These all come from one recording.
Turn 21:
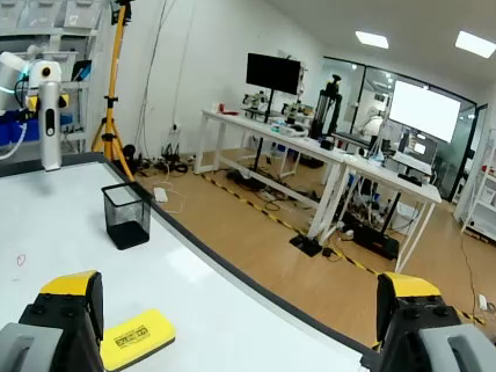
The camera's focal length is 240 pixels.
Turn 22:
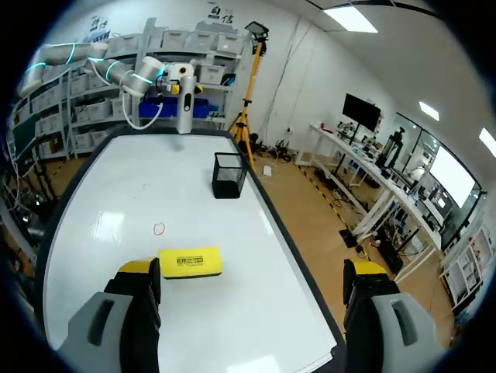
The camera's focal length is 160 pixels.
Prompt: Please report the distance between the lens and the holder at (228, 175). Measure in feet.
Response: 1.3

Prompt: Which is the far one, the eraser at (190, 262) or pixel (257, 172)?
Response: pixel (257, 172)

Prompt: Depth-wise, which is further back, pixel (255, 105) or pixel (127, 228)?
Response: pixel (255, 105)

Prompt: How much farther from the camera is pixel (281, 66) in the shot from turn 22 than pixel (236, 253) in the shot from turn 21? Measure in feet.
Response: 1.2

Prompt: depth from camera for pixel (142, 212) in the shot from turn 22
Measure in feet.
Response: 1.0

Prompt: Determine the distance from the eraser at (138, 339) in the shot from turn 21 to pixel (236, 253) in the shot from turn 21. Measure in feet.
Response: 4.9

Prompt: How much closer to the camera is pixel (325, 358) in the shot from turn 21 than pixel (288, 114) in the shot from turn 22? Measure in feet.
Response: 7.8

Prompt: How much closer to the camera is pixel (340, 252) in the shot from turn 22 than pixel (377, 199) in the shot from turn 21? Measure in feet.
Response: 4.6

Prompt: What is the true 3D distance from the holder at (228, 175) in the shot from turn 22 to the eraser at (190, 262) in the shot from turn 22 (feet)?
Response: 0.7

